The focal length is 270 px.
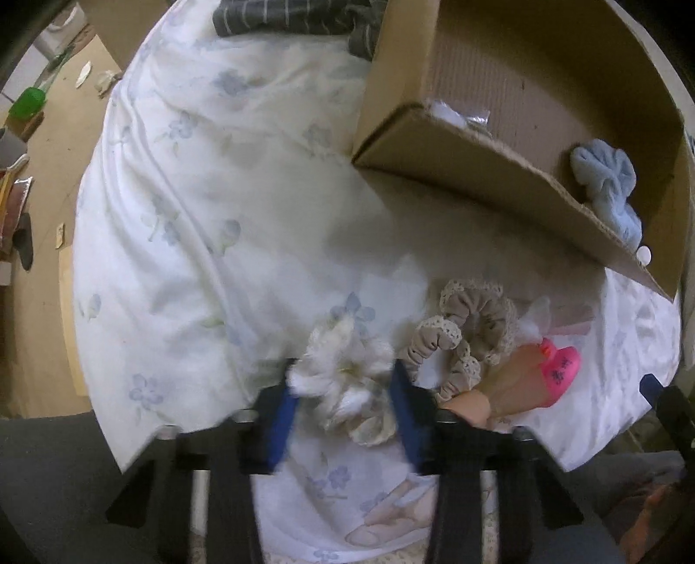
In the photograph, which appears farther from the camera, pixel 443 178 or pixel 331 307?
pixel 331 307

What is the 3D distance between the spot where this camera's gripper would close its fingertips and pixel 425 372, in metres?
0.044

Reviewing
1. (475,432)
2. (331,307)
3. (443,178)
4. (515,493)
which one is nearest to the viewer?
(515,493)

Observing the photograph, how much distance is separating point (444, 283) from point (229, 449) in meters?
0.125

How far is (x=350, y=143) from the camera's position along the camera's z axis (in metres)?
0.130

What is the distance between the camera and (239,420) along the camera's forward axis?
0.247ft

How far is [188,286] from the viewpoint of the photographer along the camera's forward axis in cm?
11.6

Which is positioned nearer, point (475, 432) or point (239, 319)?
point (475, 432)

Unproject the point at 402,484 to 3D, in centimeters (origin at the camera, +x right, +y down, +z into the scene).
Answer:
(3.4, 11.3, 12.9)

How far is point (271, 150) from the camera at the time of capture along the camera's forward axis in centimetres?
12.2

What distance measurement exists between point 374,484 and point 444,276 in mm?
125

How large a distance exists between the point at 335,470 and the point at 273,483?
0.118ft

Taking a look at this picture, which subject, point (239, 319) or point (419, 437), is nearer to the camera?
point (419, 437)

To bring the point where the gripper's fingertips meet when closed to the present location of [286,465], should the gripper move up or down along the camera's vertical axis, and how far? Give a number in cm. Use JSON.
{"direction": "down", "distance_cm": 5.6}

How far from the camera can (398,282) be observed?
0.133 meters

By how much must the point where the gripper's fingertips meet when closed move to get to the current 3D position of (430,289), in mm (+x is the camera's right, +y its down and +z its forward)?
(45, -38, 5)

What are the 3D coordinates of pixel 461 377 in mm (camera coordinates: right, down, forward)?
(62, 44, 129)

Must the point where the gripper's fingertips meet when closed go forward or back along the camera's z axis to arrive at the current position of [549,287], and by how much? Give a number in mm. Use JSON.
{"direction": "forward", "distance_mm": 26}

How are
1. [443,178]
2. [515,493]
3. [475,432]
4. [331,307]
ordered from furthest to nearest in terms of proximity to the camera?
[331,307] > [443,178] > [475,432] > [515,493]

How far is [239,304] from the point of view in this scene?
0.120 m

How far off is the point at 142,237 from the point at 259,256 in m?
0.070

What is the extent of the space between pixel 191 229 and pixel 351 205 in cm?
8.2

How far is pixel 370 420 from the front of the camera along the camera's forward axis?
4.28 inches

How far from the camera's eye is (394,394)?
10.2cm

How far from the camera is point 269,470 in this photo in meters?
0.066

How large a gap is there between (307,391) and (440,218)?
11.1 cm

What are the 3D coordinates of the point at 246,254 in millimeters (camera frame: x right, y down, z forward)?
(-47, -20, 121)
